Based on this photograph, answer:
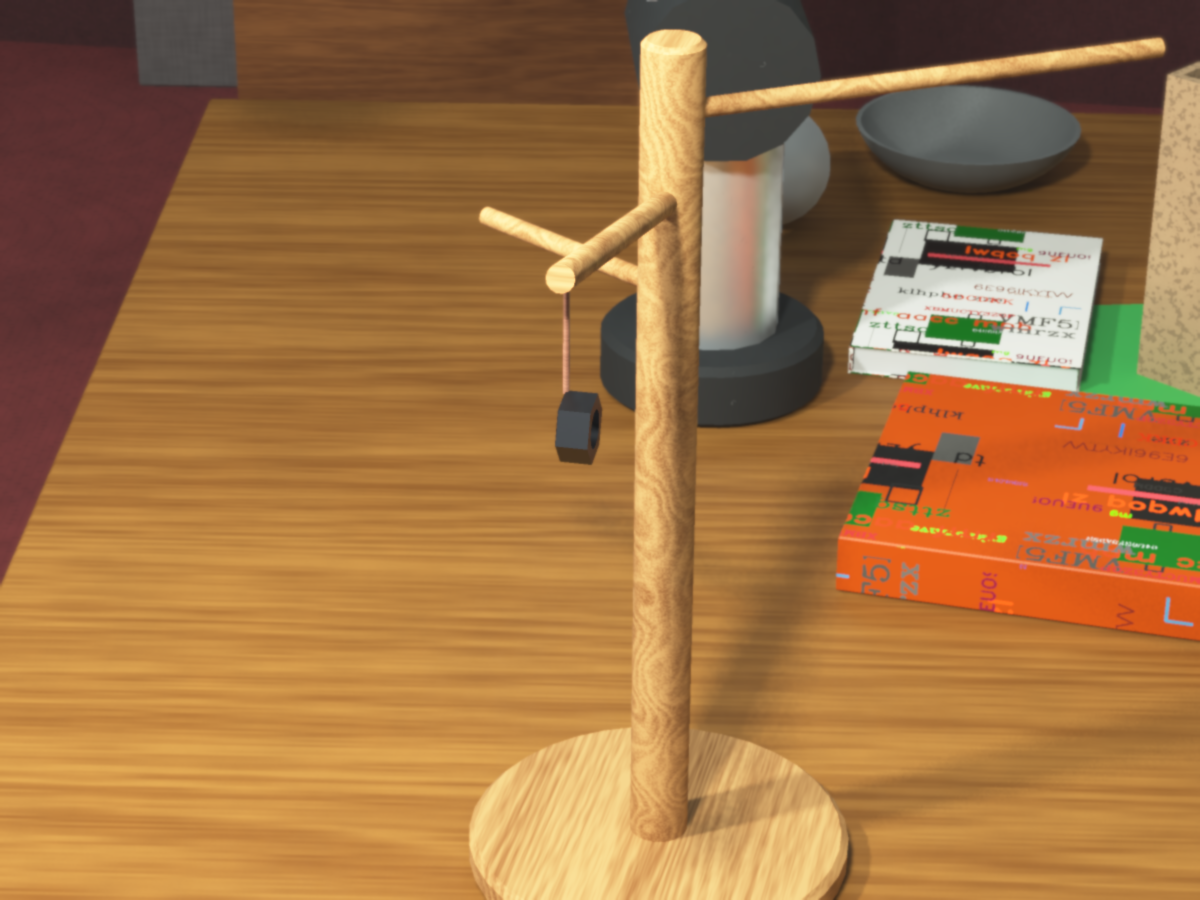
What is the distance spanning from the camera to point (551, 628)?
4.270 feet

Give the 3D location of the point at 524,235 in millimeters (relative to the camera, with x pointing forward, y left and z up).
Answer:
(1070, 28, 80)

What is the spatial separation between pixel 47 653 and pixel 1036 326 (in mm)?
581

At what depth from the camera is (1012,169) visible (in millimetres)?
1732

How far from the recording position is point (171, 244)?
5.557ft

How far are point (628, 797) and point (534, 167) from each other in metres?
0.73

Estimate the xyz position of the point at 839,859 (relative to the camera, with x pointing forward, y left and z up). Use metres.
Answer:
(1.121, -0.094, -0.161)

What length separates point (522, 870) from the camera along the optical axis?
111.1cm

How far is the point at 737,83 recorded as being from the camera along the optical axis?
55.27 inches

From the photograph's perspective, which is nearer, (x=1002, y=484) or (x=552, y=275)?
(x=552, y=275)

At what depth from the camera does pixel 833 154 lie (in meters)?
1.83

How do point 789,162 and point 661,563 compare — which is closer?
point 661,563

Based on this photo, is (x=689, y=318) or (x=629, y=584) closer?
(x=689, y=318)

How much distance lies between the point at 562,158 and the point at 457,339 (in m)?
0.28

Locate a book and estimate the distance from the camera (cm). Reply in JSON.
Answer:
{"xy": [979, 305], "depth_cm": 158.1}

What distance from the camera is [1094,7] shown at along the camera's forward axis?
3863mm

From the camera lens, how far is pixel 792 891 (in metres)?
1.10

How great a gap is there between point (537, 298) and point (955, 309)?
0.24 m
